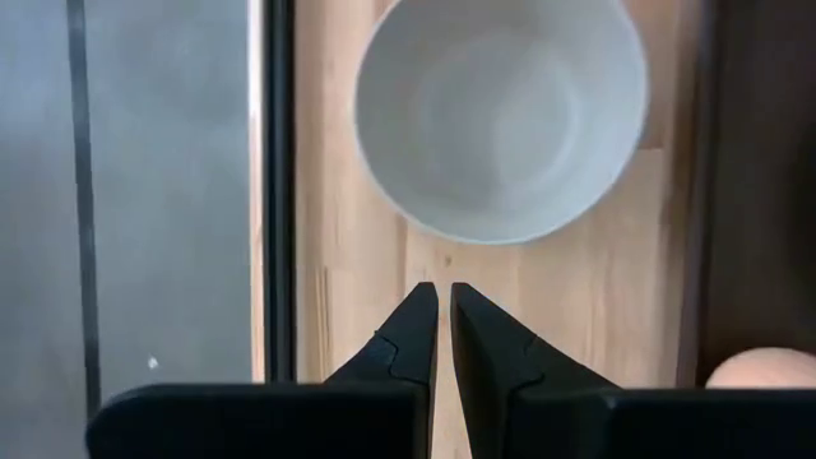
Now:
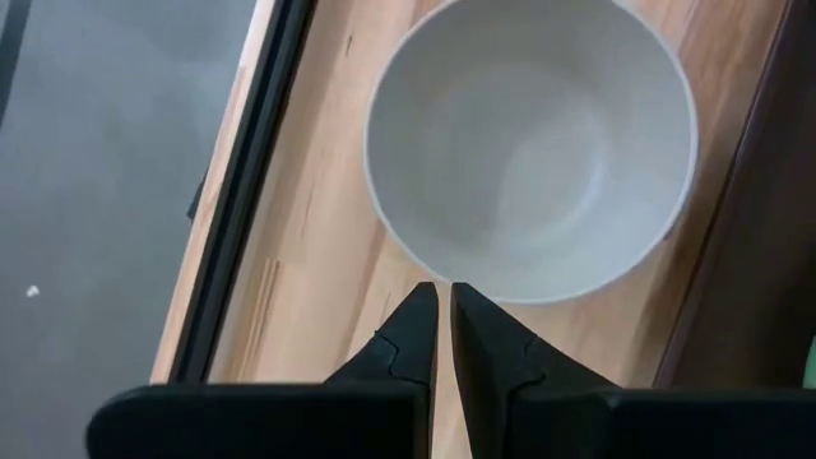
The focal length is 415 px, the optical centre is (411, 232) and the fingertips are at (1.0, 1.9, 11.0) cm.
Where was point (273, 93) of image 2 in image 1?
[281, 127]
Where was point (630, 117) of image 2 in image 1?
[587, 62]
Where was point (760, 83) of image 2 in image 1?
out of view
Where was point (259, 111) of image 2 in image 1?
[274, 146]
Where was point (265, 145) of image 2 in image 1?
[287, 175]
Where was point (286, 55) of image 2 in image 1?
[282, 89]
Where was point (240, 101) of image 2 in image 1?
[257, 144]
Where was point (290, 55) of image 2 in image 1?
[285, 88]
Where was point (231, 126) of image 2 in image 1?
[257, 168]
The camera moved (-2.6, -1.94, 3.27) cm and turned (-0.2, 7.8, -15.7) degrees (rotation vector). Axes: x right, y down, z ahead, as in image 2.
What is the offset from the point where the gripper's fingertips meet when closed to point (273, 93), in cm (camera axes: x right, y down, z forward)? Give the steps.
In image 1: (281, 127)
Lens distortion: small
Corrected for the turn = (281, 127) rotated by (0.2, -7.8, 15.7) degrees = (252, 80)
Parallax in x = 252 - 273 = -21 px
Pixels from centre = 252 - 411 = -159 px
Depth = (focal length * move right - pixels from centre * move ahead) / parallax = (415 * (-2.6) - (-159) * 3.27) / (-21) = (-1079 - (-519.93)) / (-21) = -559.07 / (-21) = 26.6 cm
Right of the camera = (x - centre x) * depth / focal length = (273 - 411) * 26.6 / 415 = -8.8 cm
Down from the camera = (y - centre y) * depth / focal length = (93 - 232) * 26.6 / 415 = -8.9 cm
From the fingertips = (right, down, depth) - fingertips = (-8.8, -8.9, 26.6) - (1.0, 1.9, 11.0) = (-9.8, -10.8, 15.6) cm
Between the fingers? no
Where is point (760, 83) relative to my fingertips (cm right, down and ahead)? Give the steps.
In image 1: out of view, so can't triangulate
Depth by eye ≈ 23.9 cm
Right of the camera ≈ 20.4 cm
Down from the camera ≈ -8.7 cm
From the fingertips = (right, down, depth) - fingertips = (20.4, -8.7, 23.9) - (1.0, 1.9, 11.0) = (19.4, -10.6, 12.9) cm
Between the fingers? no
